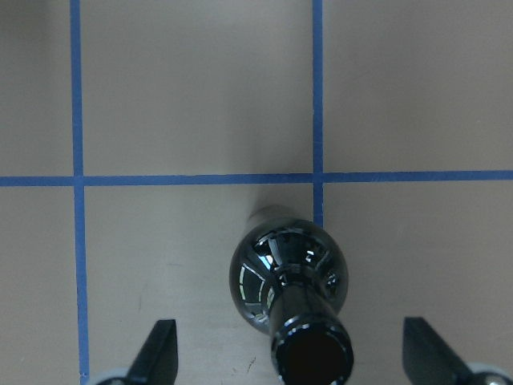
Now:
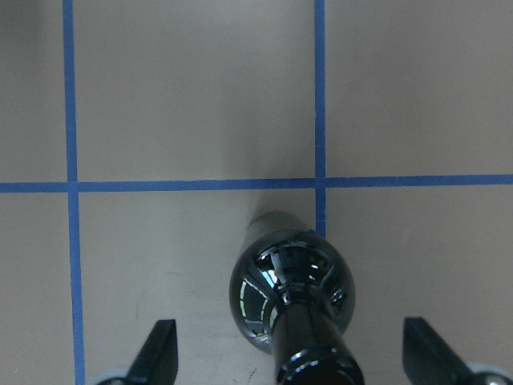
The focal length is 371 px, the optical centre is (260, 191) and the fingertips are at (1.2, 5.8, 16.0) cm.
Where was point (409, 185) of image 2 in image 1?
[405, 180]
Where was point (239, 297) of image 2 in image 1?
[238, 282]
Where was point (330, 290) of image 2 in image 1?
[325, 274]
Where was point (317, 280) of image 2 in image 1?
[313, 262]
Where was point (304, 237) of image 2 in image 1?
[300, 224]
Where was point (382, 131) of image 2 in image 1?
[379, 128]
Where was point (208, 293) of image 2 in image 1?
[209, 284]
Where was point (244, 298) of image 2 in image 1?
[244, 283]
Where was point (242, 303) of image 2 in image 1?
[241, 287]
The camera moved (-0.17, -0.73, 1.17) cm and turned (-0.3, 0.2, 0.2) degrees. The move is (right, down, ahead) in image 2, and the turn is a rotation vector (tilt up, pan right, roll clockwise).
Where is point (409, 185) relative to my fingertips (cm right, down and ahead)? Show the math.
In image 1: (405, 180)
Lens distortion: small
With the camera's turn undone = (405, 180) rotated by (0.3, -0.2, -0.2) degrees = (403, 178)
Shift in y = 178 - 185 = -7 px, too small to triangulate
Estimated depth ≈ 36.0 cm
Right of the camera = (x - centre x) · depth / focal length = (409 - 260) · 36.0 / 371 = 14.5 cm
Down from the camera = (y - centre y) · depth / focal length = (185 - 191) · 36.0 / 371 = -0.6 cm
From the fingertips = (right, down, depth) - fingertips = (14.5, -0.6, 36.0) - (1.2, 5.8, 16.0) = (13.3, -6.4, 20.0) cm
If I closed now, would that point be between the fingertips? no
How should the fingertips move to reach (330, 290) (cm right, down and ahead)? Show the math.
In image 1: (325, 274)
Lens distortion: small
With the camera's turn undone = (325, 274) rotated by (0.3, -0.2, -0.2) degrees = (324, 272)
Shift in y = 272 - 290 = -18 px
Pixels from centre = 272 - 191 = 81 px
Depth = (focal length · move down - pixels from centre · move ahead) / shift = (371 · (-0.73) - 81 · 1.17) / (-18) = (-270.83 - 94.77) / (-18) = -365.6 / (-18) = 20.3 cm
Right of the camera = (x - centre x) · depth / focal length = (330 - 260) · 20.3 / 371 = 3.8 cm
Down from the camera = (y - centre y) · depth / focal length = (290 - 191) · 20.3 / 371 = 5.4 cm
From the fingertips = (right, down, depth) - fingertips = (3.8, 5.4, 20.3) - (1.2, 5.8, 16.0) = (2.6, -0.4, 4.3) cm
If I closed now, would that point be between the fingertips? no
